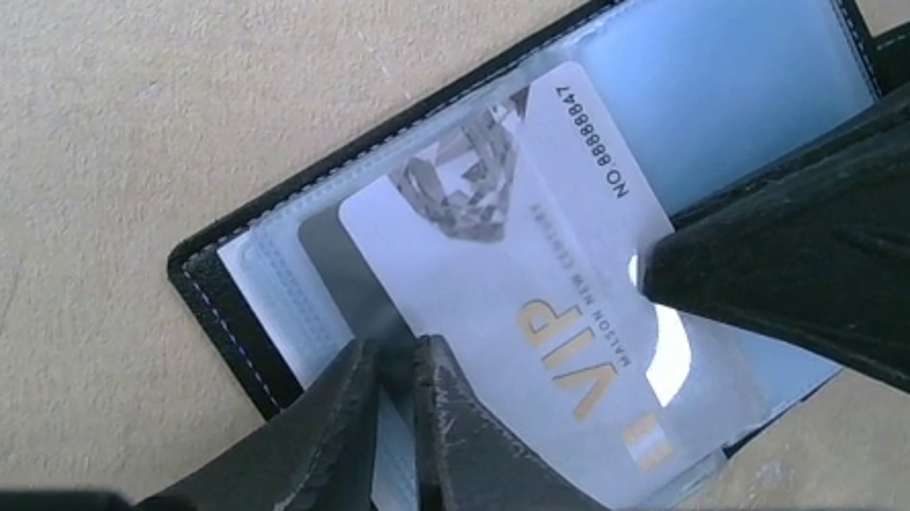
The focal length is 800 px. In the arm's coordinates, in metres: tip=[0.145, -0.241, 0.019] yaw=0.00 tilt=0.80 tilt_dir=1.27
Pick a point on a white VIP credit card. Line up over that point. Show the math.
White VIP credit card: at (502, 240)
Where the gripper would land: (377, 341)
Gap right in the picture ≈ 0.021 m
Gap up in the picture ≈ 0.021 m
Picture right, in the arm's axes = (cos(yaw), sin(yaw)) = (cos(0.00), sin(0.00)) = (1.000, 0.000)
Picture up, in the arm's axes = (-sin(yaw), cos(yaw)) = (0.000, 1.000)
Move = gap right × picture right + gap up × picture up = 0.021 × (1.000, 0.000) + 0.021 × (0.000, 1.000) = (0.021, 0.021) m
Goal = tip + move = (0.145, -0.241) + (0.021, 0.021) = (0.166, -0.220) m
Length of the move = √(0.021² + 0.021²) = 0.030 m
Lined up before moving (within 0.02 m)? 0.030 ≥ 0.02, so no
